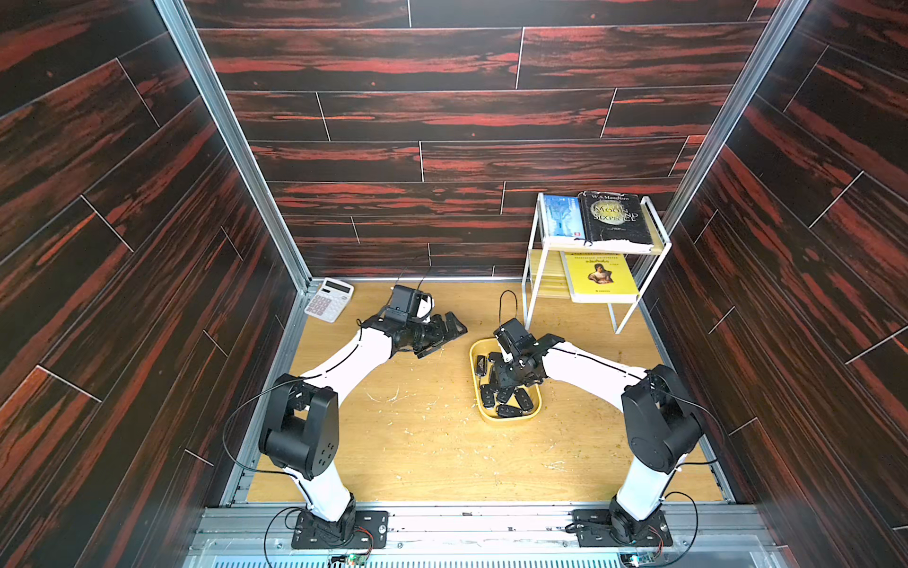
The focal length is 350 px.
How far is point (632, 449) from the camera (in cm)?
52.1
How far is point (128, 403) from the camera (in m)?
0.59
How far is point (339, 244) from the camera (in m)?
1.15
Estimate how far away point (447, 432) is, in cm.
89.2
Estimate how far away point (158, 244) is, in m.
0.65
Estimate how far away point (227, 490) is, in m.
0.85
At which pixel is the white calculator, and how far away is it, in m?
(332, 299), 1.151 m
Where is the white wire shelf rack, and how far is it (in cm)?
(602, 250), 83.9 cm
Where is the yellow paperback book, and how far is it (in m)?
(591, 277), 0.972 m
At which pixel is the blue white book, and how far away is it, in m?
(563, 219), 0.891 m
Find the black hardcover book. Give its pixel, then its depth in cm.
(605, 216), 89.0 cm
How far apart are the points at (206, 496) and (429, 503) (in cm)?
50.0
